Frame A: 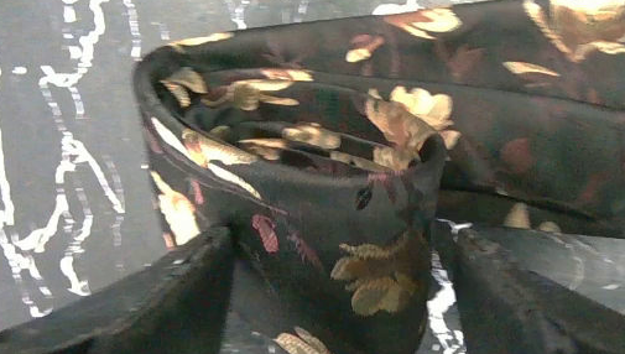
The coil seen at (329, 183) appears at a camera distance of 12.2cm.
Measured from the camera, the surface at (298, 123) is 17.3cm away.
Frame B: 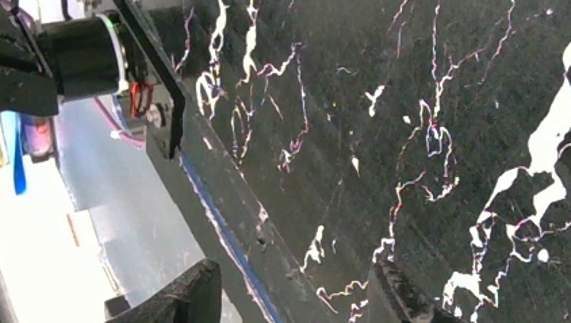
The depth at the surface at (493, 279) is 20.6cm.
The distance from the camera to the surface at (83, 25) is 46.9cm.
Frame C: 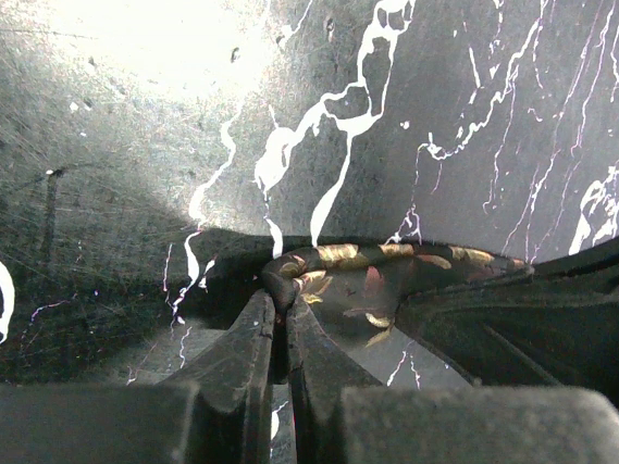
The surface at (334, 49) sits 15.3cm from the camera.
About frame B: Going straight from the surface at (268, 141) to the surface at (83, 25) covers 22.3cm.
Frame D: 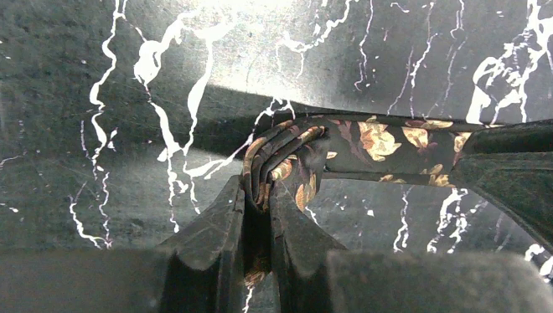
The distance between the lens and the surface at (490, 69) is 24.7cm.
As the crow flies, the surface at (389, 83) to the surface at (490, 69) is 8.1cm.
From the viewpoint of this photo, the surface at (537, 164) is 14.0cm away.
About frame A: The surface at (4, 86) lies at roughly 24.5cm from the camera.
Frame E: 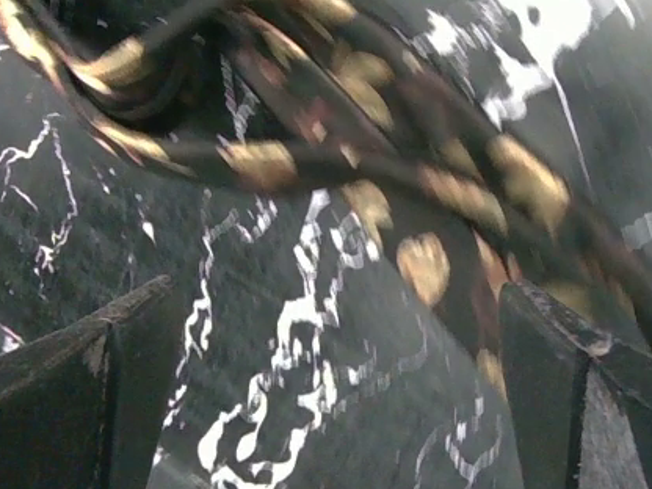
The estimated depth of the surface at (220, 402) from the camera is 29.3cm.
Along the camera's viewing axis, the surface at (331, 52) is 21.9cm out.
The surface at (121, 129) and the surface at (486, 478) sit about 17.5cm from each other.
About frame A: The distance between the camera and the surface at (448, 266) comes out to 19.4cm.
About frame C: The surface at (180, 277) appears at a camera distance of 14.4cm.
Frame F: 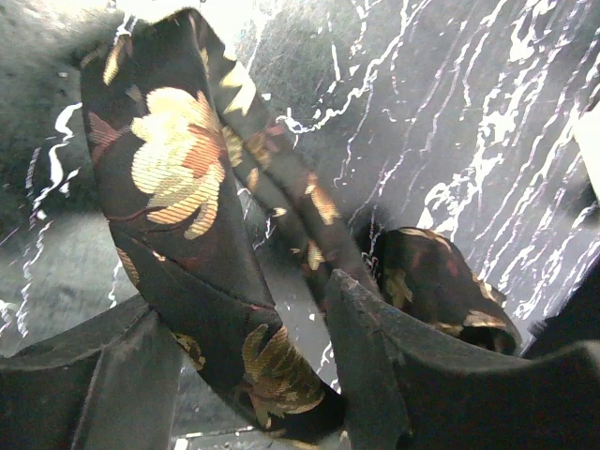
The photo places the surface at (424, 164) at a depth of 27.6cm.
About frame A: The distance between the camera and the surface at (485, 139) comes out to 16.2cm.
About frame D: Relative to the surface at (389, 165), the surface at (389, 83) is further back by 4.1cm.
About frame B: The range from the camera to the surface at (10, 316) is 224.9cm.
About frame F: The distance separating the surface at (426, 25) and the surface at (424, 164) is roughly 8.6cm.
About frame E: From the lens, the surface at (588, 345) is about 10.0cm away.
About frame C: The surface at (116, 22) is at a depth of 11.5cm.
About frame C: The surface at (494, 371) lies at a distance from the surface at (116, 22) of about 16.4cm.
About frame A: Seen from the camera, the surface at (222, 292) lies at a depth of 13.8cm.
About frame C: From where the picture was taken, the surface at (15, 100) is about 10.8cm away.
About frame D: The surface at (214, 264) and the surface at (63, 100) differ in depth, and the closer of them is the surface at (214, 264).
